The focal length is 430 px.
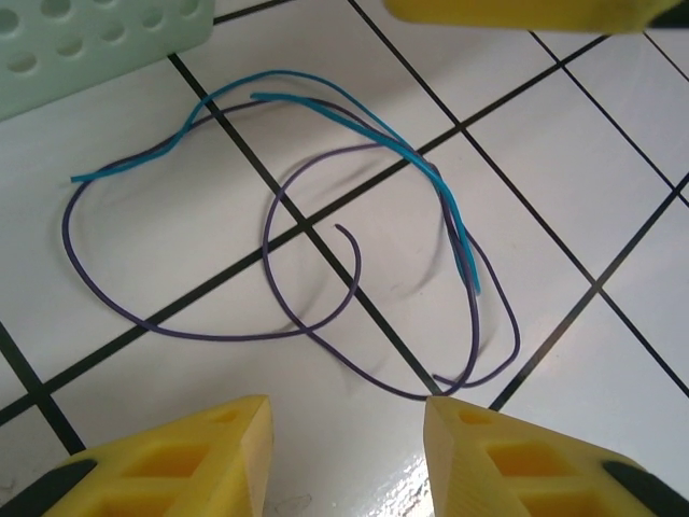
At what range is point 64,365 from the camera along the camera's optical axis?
0.125 metres

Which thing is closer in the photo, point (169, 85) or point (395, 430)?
point (395, 430)

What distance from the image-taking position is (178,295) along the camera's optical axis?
14.2 cm

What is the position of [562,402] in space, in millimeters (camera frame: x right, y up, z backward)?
(89, -57, -171)

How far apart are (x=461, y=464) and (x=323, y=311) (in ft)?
0.302

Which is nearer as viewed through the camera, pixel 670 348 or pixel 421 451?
pixel 421 451

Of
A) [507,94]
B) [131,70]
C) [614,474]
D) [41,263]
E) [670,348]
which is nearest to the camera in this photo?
[614,474]

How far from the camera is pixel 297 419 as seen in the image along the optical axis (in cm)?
13.9

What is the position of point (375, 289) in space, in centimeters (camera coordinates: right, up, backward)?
(1.3, -1.1, -16.5)

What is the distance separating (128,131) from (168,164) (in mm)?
19

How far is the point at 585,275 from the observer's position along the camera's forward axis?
200 mm

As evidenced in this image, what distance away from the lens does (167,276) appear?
143mm

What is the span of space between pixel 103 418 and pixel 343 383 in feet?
0.245

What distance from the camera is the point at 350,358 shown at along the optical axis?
152 millimetres

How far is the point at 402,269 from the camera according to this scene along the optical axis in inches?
6.73

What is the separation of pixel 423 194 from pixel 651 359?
0.130m

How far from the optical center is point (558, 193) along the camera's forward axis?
213 millimetres

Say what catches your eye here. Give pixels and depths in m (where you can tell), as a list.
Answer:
- white tiled table (603, 140): 0.240 m
- blue cable (425, 167)
